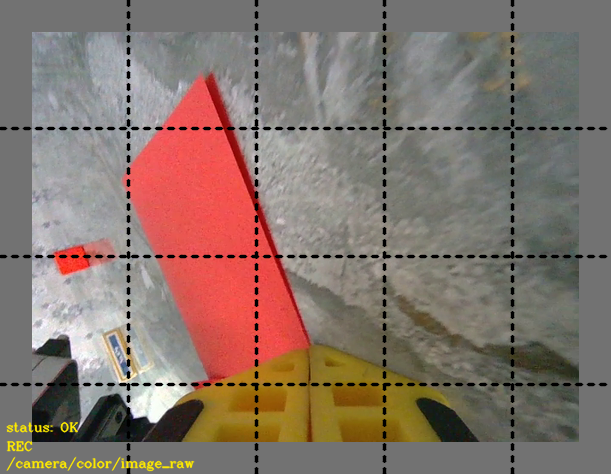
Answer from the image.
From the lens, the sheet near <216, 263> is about 12cm away.
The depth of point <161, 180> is 14cm.
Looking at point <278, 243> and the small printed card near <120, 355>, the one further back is the small printed card near <120, 355>.
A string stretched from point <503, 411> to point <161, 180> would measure 14cm.
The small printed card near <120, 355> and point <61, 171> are 21cm apart.
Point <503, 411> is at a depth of 6cm.
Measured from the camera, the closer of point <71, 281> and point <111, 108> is point <111, 108>.
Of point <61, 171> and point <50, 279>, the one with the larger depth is point <50, 279>.
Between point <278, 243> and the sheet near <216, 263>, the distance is 4cm.
